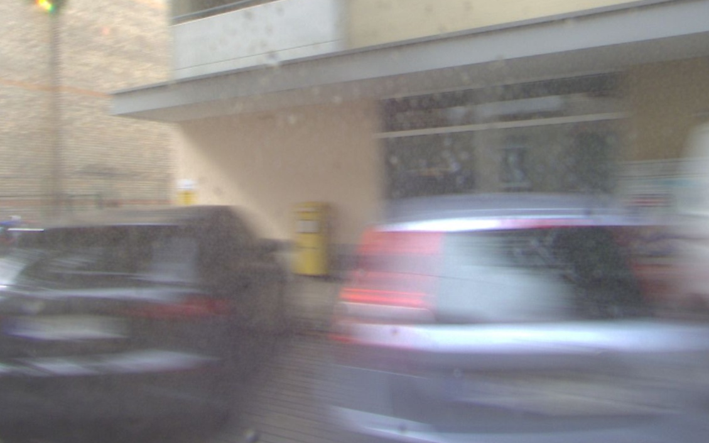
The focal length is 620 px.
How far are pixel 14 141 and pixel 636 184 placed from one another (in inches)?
693

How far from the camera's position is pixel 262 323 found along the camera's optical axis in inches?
281

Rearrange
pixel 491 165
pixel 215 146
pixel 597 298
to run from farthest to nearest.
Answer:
1. pixel 215 146
2. pixel 491 165
3. pixel 597 298

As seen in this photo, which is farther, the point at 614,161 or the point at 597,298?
the point at 614,161

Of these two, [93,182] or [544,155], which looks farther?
[93,182]

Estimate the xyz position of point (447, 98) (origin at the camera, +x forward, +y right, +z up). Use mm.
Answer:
(10123, 1522, 1929)

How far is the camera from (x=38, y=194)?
19.2m

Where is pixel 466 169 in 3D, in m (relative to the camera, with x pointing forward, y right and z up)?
(9.55, 1.73, 0.76)

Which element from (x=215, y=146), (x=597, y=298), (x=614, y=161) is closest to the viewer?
(x=597, y=298)

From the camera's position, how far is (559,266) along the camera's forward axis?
365 cm

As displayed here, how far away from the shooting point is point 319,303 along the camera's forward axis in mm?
8255

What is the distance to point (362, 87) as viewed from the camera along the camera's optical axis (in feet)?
30.1

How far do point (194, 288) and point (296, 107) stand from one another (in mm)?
7828

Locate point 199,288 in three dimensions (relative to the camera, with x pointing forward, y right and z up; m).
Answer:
(3.57, -0.91, -0.37)

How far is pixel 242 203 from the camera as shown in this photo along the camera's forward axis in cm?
1172

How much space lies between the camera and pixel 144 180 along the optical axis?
2233 cm

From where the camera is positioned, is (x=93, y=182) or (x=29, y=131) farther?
(x=93, y=182)

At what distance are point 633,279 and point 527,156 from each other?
6.56 m

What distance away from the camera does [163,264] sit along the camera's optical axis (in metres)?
3.63

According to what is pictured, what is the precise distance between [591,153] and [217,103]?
5964mm

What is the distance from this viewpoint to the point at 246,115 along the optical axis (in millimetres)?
11612

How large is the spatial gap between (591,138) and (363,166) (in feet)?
11.8

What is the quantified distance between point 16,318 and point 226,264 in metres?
1.31
